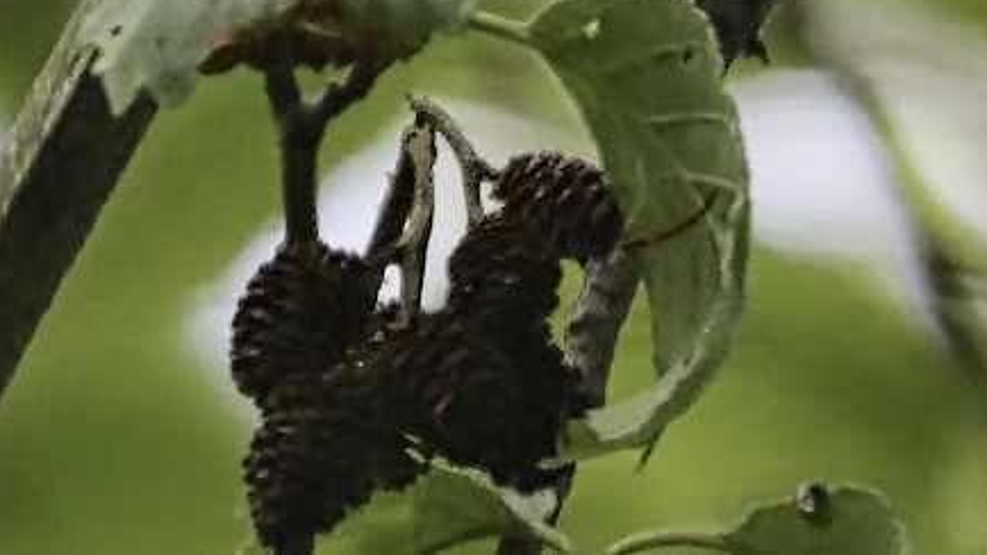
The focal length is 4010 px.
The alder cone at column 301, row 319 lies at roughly 47.6 centimetres from the camera.
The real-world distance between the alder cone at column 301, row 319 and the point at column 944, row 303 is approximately 35.1 centimetres.
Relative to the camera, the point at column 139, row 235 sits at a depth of 76.8 centimetres.
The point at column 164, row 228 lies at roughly 76.8 centimetres from the camera.
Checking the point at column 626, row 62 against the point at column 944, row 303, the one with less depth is the point at column 626, row 62.
